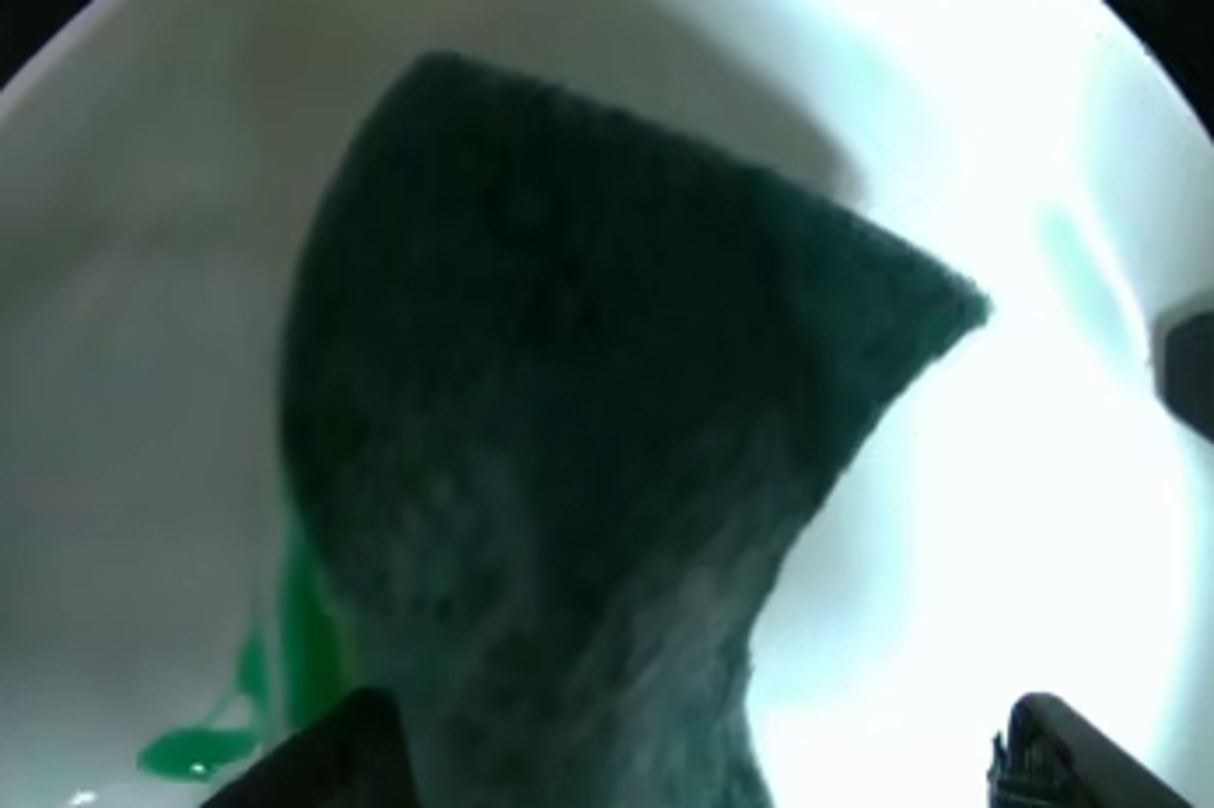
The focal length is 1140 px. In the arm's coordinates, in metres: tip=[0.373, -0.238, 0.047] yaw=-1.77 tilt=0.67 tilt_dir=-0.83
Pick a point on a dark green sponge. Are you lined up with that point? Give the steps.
Dark green sponge: pixel (607, 337)
Going straight down, the gripper lands at: (521, 647)
Gap right in the image ≈ 0.011 m
Gap up in the image ≈ 0.039 m
Image right, in the arm's axes = (cos(yaw), sin(yaw)) = (cos(-1.77), sin(-1.77)) = (-0.198, -0.980)
Image up, in the arm's axes = (-sin(yaw), cos(yaw)) = (0.980, -0.198)
Move = gap right × image right + gap up × image up = 0.011 × (-0.198, -0.980) + 0.039 × (0.980, -0.198) = (0.036, -0.019) m
Goal = tip + move = (0.373, -0.238) + (0.036, -0.019) = (0.409, -0.257) m
Length of the move = √(0.036² + (-0.019)²) = 0.041 m
Lined up (within 0.02 m)? 0.041 ≥ 0.02, so no
